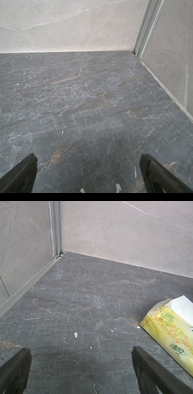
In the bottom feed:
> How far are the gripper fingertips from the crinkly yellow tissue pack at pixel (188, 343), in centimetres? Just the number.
17.3
